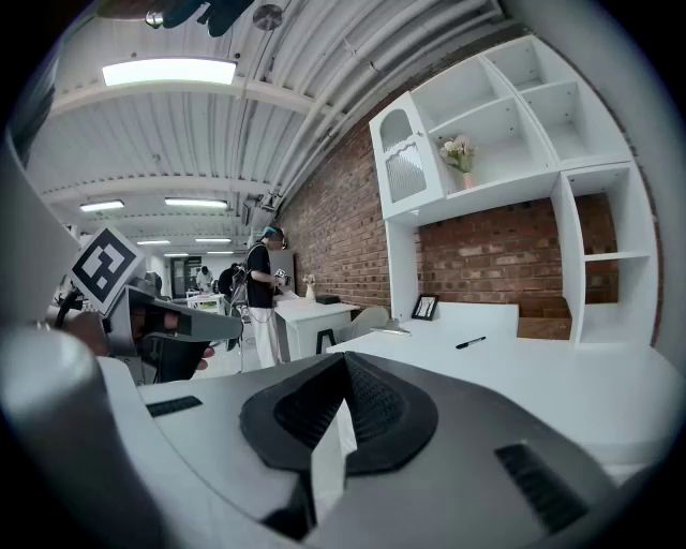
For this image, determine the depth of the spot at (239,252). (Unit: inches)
161.3
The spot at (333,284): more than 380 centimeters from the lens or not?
no
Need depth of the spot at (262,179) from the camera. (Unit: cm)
268.0
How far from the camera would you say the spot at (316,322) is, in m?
1.141
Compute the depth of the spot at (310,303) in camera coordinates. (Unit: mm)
1657
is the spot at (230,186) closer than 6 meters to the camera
yes
